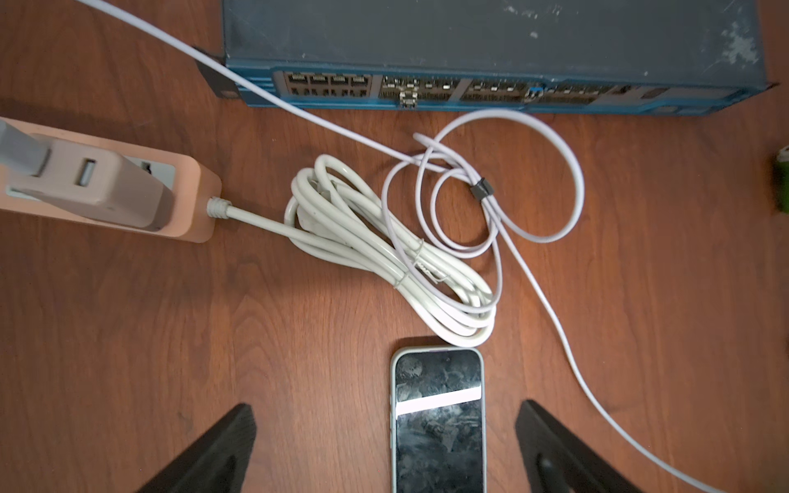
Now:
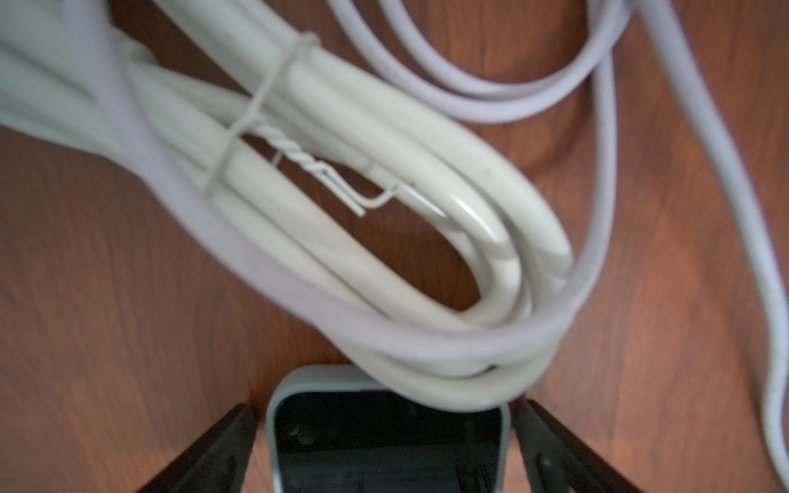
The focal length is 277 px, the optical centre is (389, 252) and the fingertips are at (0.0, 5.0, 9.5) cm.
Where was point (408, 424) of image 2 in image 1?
[446, 365]
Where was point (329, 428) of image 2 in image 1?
[416, 368]
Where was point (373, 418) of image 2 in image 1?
[434, 363]
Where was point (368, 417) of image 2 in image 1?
[432, 363]
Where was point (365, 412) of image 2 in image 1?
[431, 361]
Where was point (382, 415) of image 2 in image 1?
[437, 362]
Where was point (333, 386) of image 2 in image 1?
[418, 350]
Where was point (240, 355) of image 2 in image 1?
[375, 345]
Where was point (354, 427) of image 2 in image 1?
[426, 367]
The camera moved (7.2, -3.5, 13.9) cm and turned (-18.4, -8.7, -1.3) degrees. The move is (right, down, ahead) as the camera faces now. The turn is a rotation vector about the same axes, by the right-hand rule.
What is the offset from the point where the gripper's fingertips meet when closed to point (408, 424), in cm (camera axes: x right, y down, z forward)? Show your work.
Match in image 1: (446, 365)
Lens distortion: small
Corrected for the turn = (446, 365) rotated by (18.4, 8.7, 1.3) degrees = (484, 274)
Parallax in y = 274 - 424 = -150 px
Pixels from centre = 274 - 252 = 22 px
Depth = (focal length * move down - pixels from centre * move ahead) / parallax = (277 * (-3.5) - 22 * 13.9) / (-150) = (-969.5 - 305.8) / (-150) = -1275.3 / (-150) = 8.5 cm
Right of the camera: about 0.6 cm
Down from the camera: about 4.9 cm
From the fingertips = (right, down, depth) - fingertips = (0.6, 4.9, 8.5) - (0.0, 5.0, 9.5) = (0.6, -0.1, -1.0) cm
Between the fingers? yes
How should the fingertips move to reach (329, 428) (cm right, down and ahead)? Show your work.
Match in image 1: (416, 368)
Lens distortion: small
Corrected for the turn = (416, 368) rotated by (18.4, 8.7, 1.3) degrees = (454, 275)
Parallax in y = 275 - 428 = -153 px
Pixels from centre = 275 - 252 = 23 px
Depth = (focal length * move down - pixels from centre * move ahead) / parallax = (277 * (-3.5) - 23 * 13.9) / (-153) = (-969.5 - 319.7) / (-153) = -1289.2 / (-153) = 8.4 cm
Right of the camera: about -1.8 cm
Down from the camera: about 5.0 cm
From the fingertips = (right, down, depth) - fingertips = (-1.8, 5.0, 8.4) - (0.0, 5.0, 9.5) = (-1.8, 0.0, -1.1) cm
Between the fingers? yes
